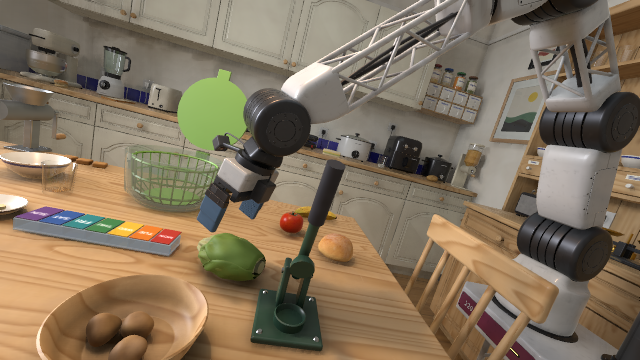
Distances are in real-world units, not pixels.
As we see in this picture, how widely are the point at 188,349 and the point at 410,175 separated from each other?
219.0cm

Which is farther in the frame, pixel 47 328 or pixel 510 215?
pixel 510 215

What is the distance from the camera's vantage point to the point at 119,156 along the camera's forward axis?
73.57 inches

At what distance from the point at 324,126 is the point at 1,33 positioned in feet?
8.042

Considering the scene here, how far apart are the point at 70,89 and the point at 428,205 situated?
110.93 inches

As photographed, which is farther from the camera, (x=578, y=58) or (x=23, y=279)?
(x=578, y=58)

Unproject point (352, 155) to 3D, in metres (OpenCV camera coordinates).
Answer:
(0.283, -0.214, 2.265)

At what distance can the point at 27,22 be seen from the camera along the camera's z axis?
2090 mm

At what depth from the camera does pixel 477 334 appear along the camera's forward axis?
1.397 m

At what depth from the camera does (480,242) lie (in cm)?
64.0

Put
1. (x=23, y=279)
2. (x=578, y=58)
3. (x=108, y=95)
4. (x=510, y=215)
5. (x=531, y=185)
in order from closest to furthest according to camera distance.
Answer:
(x=23, y=279), (x=578, y=58), (x=510, y=215), (x=531, y=185), (x=108, y=95)

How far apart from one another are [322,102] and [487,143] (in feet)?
7.770

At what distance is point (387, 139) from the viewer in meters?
2.616

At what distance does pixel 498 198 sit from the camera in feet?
6.621

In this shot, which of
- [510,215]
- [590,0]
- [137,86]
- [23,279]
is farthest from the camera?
[137,86]

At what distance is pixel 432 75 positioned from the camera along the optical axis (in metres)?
2.347

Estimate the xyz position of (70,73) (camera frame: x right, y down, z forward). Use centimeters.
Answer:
(-194.9, -83.2, 202.8)

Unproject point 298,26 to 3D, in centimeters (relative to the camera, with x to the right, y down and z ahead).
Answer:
(-16.9, -121.0, 204.7)

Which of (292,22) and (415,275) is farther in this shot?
(292,22)

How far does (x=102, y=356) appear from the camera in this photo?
0.272m

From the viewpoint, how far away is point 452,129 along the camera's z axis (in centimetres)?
267.1

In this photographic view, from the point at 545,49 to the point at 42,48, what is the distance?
2814 millimetres

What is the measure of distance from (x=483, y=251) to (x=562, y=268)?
25.6cm
